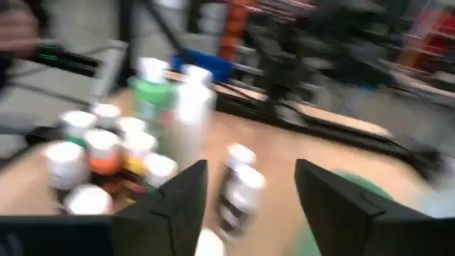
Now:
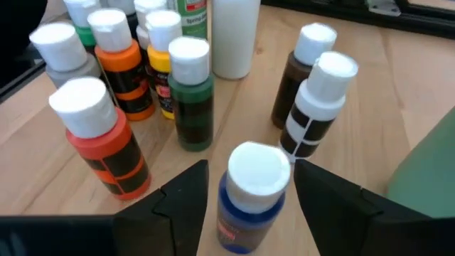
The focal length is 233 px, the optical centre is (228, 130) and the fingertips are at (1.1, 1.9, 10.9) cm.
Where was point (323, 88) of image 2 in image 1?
[245, 191]
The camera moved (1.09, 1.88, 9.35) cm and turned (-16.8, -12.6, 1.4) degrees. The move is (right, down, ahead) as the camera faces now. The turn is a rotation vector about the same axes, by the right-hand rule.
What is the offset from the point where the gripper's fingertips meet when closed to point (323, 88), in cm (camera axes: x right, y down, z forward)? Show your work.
Same point in image 1: (245, 191)
Lens distortion: small
Corrected for the turn = (245, 191) rotated by (16.8, 12.6, -1.4) degrees = (298, 121)
Disparity in y = 121 - 88 = 33 px
Pixels from centre = 121 - 130 = -9 px
Depth = (focal length · move down - pixels from centre · move ahead) / disparity = (233 · 1.88 - (-9) · 9.35) / 33 = (438.04 - (-84.15)) / 33 = 522.19 / 33 = 15.8 cm
Right of the camera = (x - centre x) · depth / focal length = (323 - 228) · 15.8 / 233 = 6.4 cm
Down from the camera = (y - centre y) · depth / focal length = (88 - 130) · 15.8 / 233 = -2.8 cm
From the fingertips = (right, down, depth) - fingertips = (6.4, -2.8, 15.8) - (1.1, 1.9, 10.9) = (5.3, -4.7, 4.9) cm
If I closed now, would that point be between the fingertips? no
